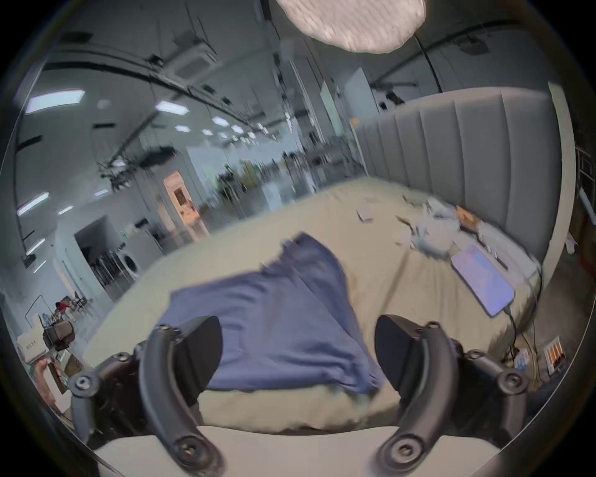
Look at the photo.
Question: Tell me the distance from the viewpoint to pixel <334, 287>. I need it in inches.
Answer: around 14.9 in

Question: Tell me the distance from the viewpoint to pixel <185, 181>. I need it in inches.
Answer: around 244.6 in

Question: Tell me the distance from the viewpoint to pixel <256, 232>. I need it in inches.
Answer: around 36.7 in

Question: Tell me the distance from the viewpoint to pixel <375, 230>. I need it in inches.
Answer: around 20.7 in

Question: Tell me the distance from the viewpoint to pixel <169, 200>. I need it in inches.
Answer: around 248.7 in

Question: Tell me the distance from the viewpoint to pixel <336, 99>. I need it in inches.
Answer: around 122.5 in

